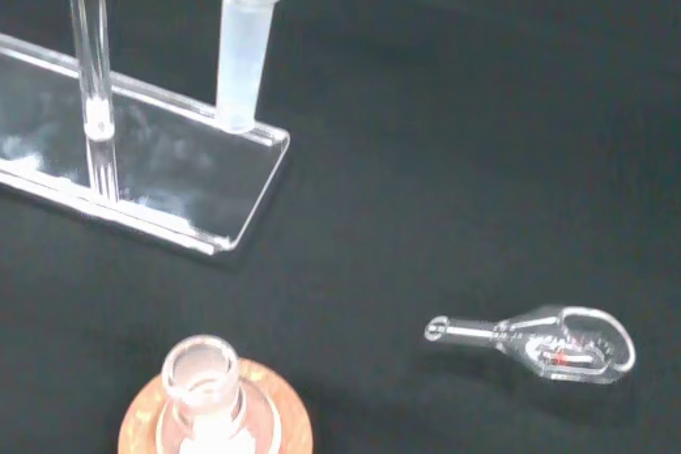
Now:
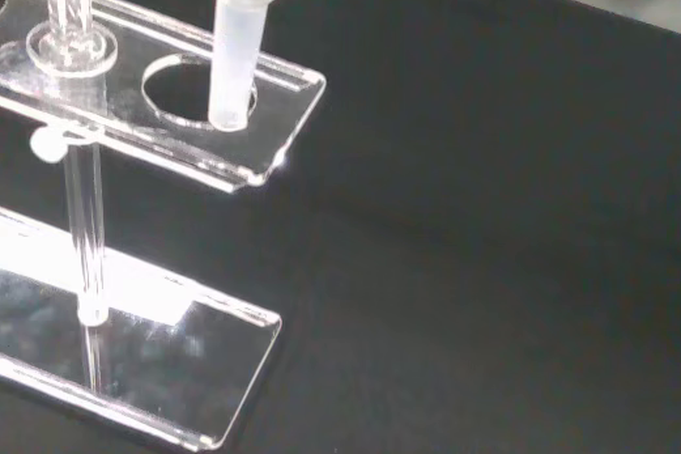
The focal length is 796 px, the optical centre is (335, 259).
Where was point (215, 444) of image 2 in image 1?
[229, 245]
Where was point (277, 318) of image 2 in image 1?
[285, 136]
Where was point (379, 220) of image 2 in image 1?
[385, 50]
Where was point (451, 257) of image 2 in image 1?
[459, 83]
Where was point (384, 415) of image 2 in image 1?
[396, 222]
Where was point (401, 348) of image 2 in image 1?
[411, 164]
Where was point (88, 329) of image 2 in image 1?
[95, 142]
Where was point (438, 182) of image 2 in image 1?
[444, 16]
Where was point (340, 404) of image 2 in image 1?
[351, 213]
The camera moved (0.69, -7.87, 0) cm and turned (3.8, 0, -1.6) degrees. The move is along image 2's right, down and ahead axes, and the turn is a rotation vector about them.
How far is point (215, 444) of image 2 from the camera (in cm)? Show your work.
Same point in image 1: (229, 245)
Lens distortion: small
Without the rotation = (229, 245) rotated by (-3.8, 0, 1.6) degrees = (229, 295)
Shift in y = 295 - 444 = -149 px
Pixels from centre = 295 - 259 = 36 px
Depth = (focal length * move down - pixels from centre * move ahead) / shift = (796 * (-7.87) - 36 * 0) / (-149) = (-6264.52 - 0) / (-149) = -6264.52 / (-149) = 42.0 cm
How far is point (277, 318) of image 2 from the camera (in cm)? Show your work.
Same point in image 1: (285, 136)
Lens distortion: small
Without the rotation = (285, 136) rotated by (-3.8, 0, 1.6) degrees = (288, 188)
Shift in y = 188 - 318 = -130 px
Pixels from centre = 188 - 259 = -71 px
Depth = (focal length * move down - pixels from centre * move ahead) / shift = (796 * (-7.87) - (-71) * 0) / (-130) = (-6264.52 - 0) / (-130) = -6264.52 / (-130) = 48.2 cm
